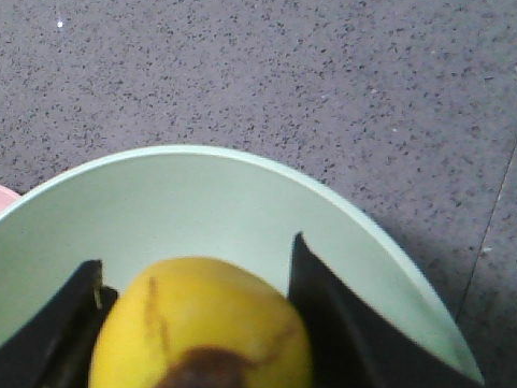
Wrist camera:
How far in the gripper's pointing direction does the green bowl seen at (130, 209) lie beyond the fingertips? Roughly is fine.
Around 10 cm.
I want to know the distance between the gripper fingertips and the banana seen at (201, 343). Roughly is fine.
Around 4 cm.
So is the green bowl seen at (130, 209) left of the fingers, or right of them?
Left.
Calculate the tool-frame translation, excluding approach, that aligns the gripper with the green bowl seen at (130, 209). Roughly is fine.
3 cm left, 3 cm down.
